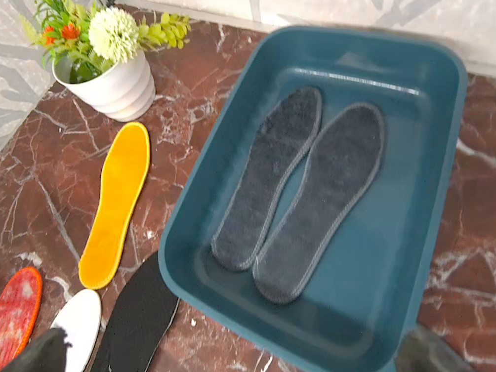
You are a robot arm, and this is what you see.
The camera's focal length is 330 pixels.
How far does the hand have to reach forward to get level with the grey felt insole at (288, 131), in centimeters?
35.0 centimeters
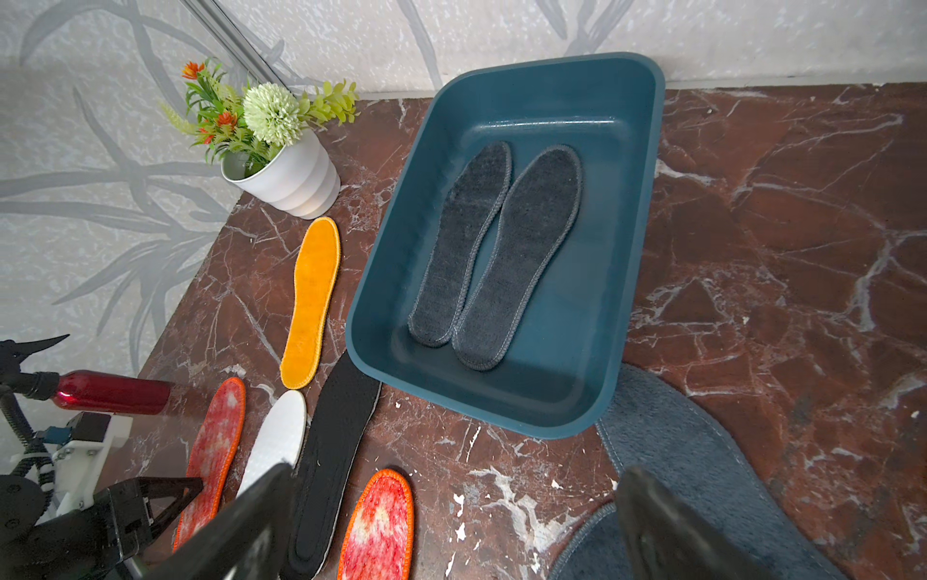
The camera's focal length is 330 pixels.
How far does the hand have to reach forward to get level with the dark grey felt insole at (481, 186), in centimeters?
35.0 centimeters
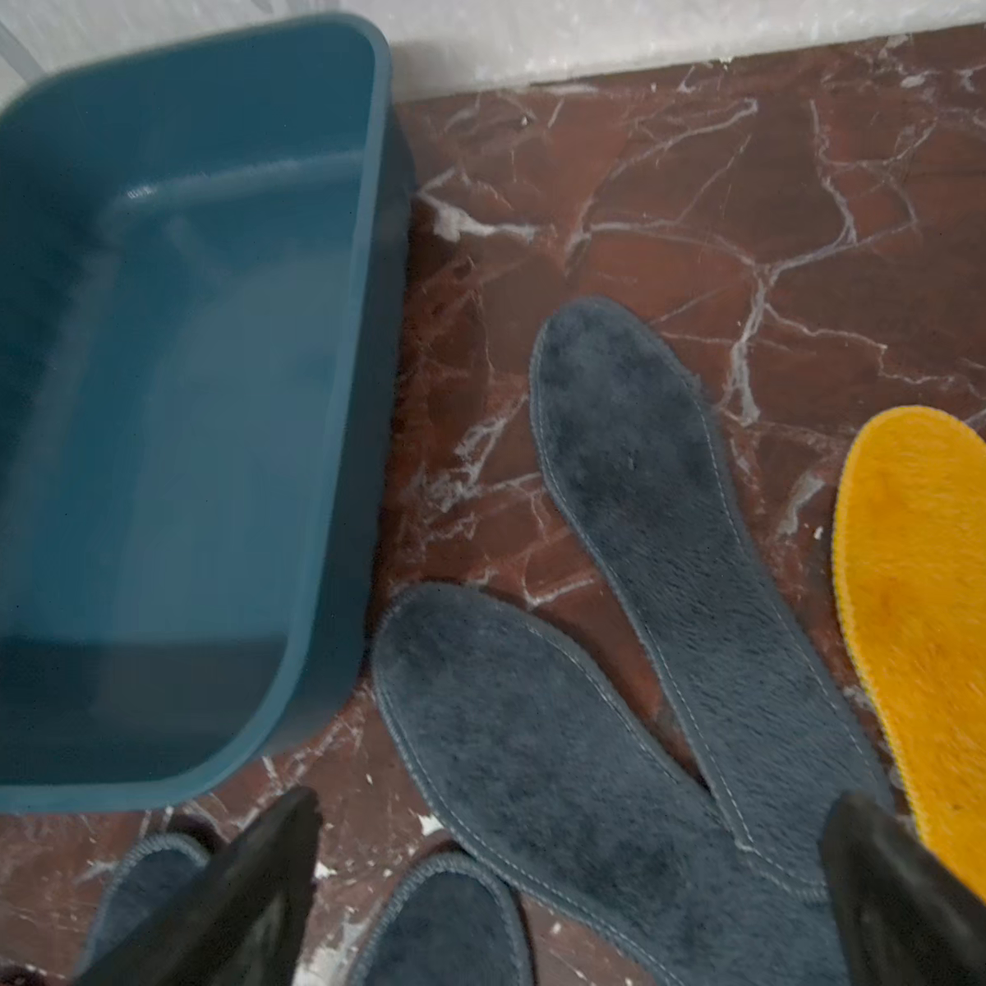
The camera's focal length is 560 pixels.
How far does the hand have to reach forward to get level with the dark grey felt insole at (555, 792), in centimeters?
8.2 centimeters
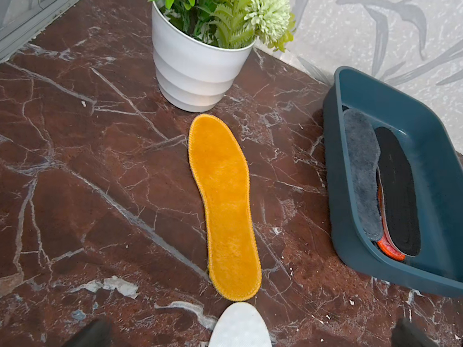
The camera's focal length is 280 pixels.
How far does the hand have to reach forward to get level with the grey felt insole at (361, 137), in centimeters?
38.1 centimeters
